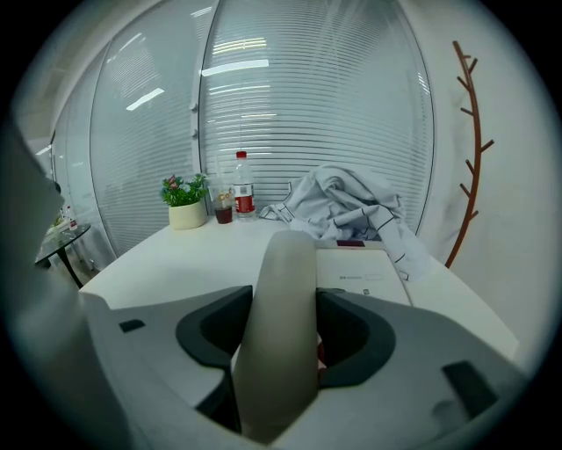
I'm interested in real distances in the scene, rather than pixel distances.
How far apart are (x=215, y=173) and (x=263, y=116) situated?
280 millimetres

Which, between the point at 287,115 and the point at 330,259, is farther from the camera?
the point at 287,115

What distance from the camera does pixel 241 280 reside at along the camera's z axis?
0.20 meters

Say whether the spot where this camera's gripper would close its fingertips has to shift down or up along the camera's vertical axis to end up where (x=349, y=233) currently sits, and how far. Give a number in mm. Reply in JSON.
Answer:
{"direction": "up", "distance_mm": 29}

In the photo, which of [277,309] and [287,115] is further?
[287,115]

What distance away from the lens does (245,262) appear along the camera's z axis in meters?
0.24

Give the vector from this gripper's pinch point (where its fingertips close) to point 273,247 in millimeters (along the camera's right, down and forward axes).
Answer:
(0, -29, 19)

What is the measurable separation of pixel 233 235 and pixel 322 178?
0.934 ft

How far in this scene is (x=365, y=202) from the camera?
320mm

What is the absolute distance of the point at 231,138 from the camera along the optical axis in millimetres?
422

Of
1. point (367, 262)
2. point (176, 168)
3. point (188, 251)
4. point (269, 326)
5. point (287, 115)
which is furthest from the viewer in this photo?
point (176, 168)

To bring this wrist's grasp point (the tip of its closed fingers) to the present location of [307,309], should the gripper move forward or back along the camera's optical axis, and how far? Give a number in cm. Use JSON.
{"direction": "back", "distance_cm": 2.0}

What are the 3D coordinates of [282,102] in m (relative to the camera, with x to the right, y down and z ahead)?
(0.005, -0.429, 0.375)

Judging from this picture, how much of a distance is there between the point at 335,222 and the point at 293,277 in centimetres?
21.1

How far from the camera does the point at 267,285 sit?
98 millimetres

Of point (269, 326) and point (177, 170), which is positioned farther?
point (177, 170)

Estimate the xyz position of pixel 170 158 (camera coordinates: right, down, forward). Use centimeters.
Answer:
(-46.9, -27.2, 43.3)

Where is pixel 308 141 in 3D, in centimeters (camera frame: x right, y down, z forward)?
(10.0, -29.4, 42.7)

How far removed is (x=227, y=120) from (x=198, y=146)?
0.15 meters

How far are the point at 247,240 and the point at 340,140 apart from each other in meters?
0.48

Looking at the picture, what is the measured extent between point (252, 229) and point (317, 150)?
0.36m

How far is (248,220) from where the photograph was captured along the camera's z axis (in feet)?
1.43

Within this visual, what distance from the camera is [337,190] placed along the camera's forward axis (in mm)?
315

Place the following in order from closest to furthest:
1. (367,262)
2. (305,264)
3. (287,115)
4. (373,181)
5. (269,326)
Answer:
1. (269,326)
2. (305,264)
3. (367,262)
4. (373,181)
5. (287,115)

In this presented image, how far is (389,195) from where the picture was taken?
0.31m

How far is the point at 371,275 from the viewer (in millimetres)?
123

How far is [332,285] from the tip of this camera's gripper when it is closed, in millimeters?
60
